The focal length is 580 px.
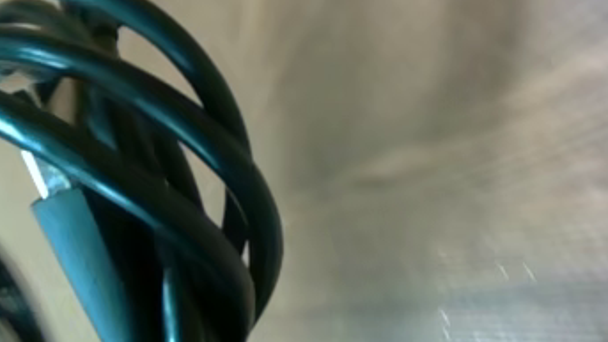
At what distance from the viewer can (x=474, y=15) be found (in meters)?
0.220

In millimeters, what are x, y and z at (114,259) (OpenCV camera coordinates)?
(-27, 13, 80)

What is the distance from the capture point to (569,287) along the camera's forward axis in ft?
0.758

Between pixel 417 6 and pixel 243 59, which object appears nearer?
pixel 417 6

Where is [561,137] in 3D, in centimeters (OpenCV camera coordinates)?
(8.5, -1.1, 21.1)

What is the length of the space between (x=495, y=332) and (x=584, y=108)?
116mm

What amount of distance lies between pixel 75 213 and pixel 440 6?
0.185m

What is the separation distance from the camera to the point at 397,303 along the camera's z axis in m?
0.323

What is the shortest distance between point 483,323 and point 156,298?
0.736 feet

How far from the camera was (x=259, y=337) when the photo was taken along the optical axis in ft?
1.696

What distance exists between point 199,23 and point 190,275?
13.38 inches

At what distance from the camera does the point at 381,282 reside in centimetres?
32.9

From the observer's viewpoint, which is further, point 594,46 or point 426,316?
point 426,316

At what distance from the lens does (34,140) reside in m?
0.073

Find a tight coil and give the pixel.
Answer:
(87, 123)

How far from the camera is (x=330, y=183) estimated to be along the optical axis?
0.334 meters

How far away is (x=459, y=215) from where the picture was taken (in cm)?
26.2

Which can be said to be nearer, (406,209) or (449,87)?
(449,87)
